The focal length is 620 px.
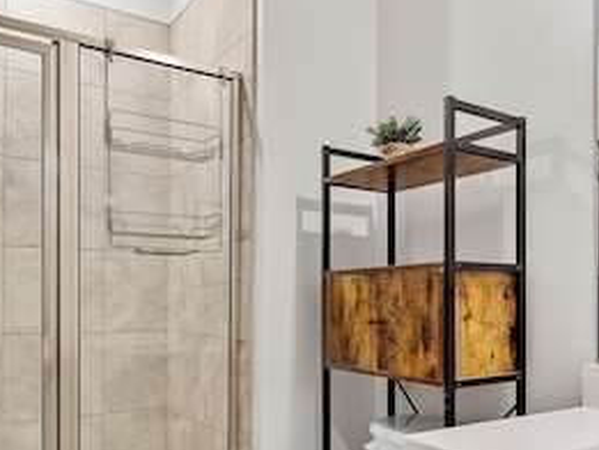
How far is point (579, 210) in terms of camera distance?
1376mm

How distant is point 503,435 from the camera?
1.00 m

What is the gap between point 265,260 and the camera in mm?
1990

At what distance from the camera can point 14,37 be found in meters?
2.01

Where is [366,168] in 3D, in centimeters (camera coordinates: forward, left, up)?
(176, -20, 15)

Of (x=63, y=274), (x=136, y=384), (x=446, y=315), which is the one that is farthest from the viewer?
(x=136, y=384)

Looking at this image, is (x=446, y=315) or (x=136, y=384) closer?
(x=446, y=315)

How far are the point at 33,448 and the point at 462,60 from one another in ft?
5.48

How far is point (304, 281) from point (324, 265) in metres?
0.13

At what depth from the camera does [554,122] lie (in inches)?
58.0

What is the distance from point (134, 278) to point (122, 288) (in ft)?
0.20

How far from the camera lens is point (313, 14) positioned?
7.05 feet

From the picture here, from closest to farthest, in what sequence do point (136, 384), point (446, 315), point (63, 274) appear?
point (446, 315) < point (63, 274) < point (136, 384)

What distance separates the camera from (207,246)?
2233mm

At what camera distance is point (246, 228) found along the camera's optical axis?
6.84ft

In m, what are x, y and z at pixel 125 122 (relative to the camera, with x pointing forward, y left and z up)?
(2.29, 0.54, 0.31)

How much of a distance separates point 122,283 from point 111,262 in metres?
0.09

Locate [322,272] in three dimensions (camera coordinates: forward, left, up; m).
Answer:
(2.00, -0.09, -0.16)

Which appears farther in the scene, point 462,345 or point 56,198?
point 56,198

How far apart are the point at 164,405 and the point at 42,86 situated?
3.60 ft

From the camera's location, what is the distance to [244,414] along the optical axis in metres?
1.99

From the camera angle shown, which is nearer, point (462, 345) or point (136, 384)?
point (462, 345)

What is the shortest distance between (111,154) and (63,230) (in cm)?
40
